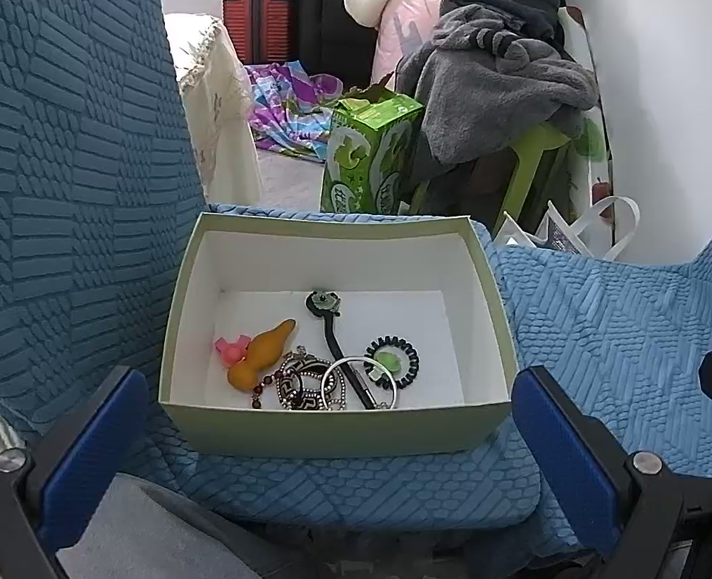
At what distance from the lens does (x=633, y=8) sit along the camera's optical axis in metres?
0.655

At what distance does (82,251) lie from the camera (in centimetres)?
25.4

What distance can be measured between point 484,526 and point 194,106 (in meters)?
0.609

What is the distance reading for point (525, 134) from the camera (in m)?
0.704

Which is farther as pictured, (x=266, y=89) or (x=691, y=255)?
(x=266, y=89)

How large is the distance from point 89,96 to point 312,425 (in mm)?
272

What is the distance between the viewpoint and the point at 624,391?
1.343 feet

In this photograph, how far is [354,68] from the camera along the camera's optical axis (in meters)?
1.388

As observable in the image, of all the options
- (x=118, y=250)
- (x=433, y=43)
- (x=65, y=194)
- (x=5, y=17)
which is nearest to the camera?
(x=5, y=17)

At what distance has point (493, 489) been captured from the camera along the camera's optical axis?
33.4 cm

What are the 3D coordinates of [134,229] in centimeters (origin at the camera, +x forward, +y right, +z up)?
(32.9, -18.6, 4.8)

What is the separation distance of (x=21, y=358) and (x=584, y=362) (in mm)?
500

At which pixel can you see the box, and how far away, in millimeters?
[335, 432], 289 millimeters

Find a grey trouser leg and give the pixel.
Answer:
(194,577)

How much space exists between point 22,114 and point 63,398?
0.177m

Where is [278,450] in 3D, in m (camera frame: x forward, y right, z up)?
(0.317, -0.058, -0.125)

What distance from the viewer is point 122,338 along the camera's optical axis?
309 mm

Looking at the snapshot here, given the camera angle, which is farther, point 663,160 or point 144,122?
point 663,160

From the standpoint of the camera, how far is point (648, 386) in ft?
1.370
